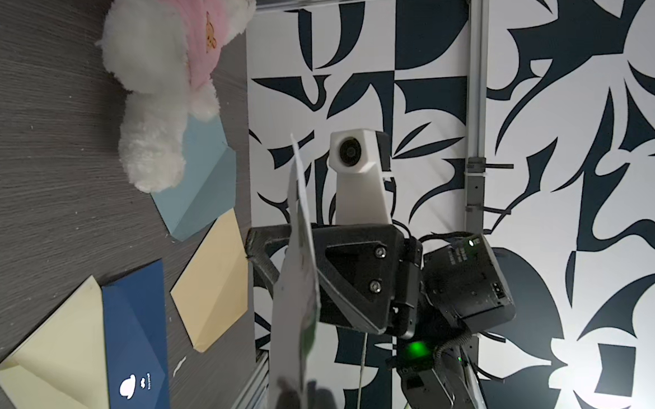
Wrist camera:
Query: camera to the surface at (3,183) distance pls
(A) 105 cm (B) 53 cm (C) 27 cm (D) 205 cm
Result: C
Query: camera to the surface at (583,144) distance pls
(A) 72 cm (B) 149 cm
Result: A
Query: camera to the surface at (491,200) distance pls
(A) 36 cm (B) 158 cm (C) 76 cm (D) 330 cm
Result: C
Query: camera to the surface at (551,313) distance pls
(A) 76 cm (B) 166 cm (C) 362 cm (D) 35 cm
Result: A
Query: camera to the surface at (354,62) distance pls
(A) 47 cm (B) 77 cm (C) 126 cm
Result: B
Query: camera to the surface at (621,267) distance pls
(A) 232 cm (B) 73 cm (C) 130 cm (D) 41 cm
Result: B
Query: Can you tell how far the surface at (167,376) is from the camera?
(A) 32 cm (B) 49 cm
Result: B
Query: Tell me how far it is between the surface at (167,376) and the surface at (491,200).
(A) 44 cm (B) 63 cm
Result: B
